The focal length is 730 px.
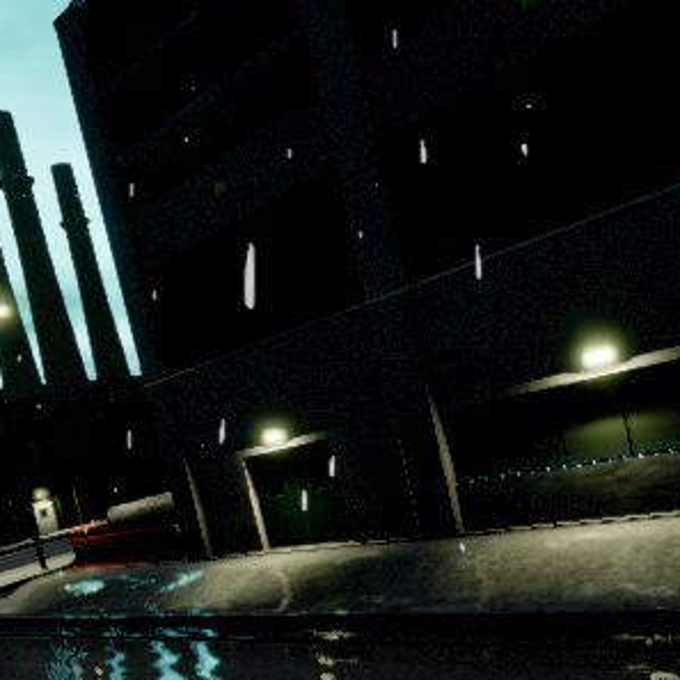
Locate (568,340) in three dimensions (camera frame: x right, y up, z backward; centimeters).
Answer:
(402, -14, -1336)

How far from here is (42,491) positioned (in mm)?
51768

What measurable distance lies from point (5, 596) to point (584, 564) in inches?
821

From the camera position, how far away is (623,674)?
6382mm

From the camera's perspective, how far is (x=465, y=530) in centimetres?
1466

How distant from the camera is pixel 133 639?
12.1 meters

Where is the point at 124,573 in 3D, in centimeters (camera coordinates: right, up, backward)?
(-640, -700, -2062)

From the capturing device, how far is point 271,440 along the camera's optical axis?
1781cm

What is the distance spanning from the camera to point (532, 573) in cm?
1116

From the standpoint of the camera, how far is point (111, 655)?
1124 centimetres

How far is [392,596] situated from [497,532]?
300 cm

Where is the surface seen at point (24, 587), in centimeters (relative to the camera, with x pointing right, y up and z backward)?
(-1093, -858, -2370)

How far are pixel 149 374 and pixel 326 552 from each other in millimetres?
7503

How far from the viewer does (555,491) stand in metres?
13.5

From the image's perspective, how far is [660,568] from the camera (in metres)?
9.97
